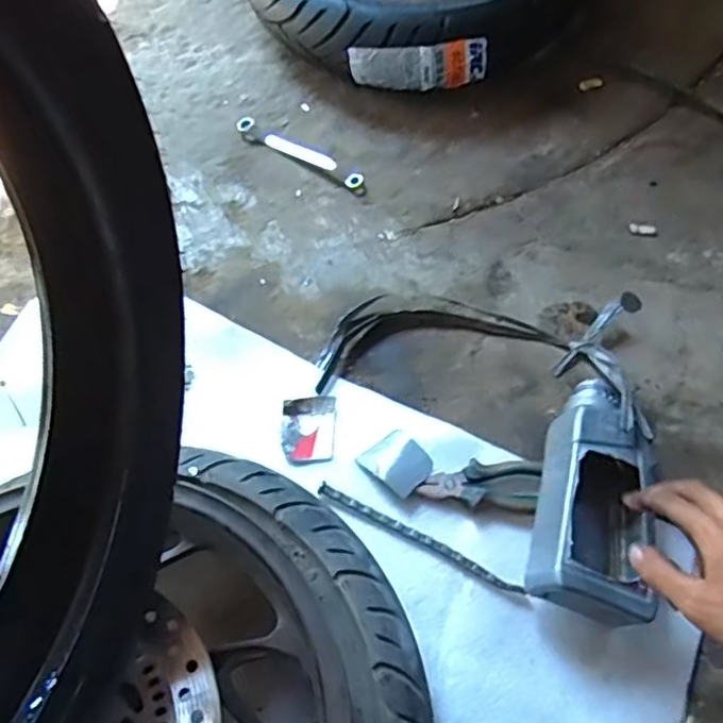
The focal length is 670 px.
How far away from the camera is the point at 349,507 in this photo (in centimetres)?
64.7

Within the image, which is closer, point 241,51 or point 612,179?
point 612,179

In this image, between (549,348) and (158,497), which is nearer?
(158,497)

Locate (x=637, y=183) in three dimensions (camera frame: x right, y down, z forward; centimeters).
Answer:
(34.7, -22.4, 84.6)

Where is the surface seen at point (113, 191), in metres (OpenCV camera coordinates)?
(-0.137, -0.093, 0.369)

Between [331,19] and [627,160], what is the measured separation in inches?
16.50

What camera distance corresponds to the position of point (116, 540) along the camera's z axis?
403mm

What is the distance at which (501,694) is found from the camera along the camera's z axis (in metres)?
0.580

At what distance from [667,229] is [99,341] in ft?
2.259

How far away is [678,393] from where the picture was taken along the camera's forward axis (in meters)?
0.720

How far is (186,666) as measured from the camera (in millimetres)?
439

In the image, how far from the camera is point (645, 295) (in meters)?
0.780

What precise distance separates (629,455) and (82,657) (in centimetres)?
47.8

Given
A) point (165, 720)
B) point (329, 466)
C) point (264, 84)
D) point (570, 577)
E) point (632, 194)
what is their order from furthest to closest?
1. point (264, 84)
2. point (632, 194)
3. point (329, 466)
4. point (570, 577)
5. point (165, 720)

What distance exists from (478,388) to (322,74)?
507mm

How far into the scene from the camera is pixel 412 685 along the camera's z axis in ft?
1.682

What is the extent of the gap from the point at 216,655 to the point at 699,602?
1.101 feet

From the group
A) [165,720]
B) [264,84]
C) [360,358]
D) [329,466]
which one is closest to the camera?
[165,720]

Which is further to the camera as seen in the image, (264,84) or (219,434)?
(264,84)

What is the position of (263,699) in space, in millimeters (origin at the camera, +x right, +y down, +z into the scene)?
(-81, 279, 556)

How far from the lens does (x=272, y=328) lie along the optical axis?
0.755m

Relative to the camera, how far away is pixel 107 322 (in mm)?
395

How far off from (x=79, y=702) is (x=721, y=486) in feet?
1.993
